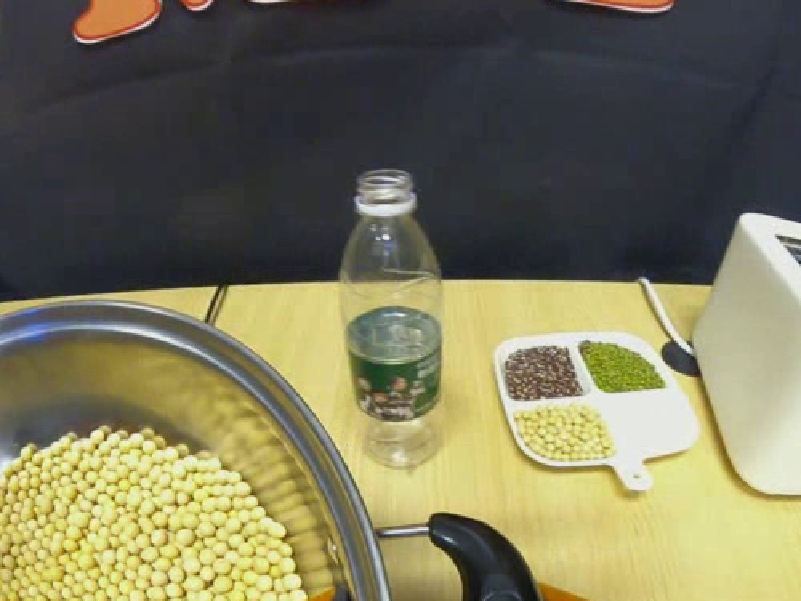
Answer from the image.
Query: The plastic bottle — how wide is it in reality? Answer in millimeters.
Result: 56 mm
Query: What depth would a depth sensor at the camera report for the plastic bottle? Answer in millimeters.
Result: 269 mm
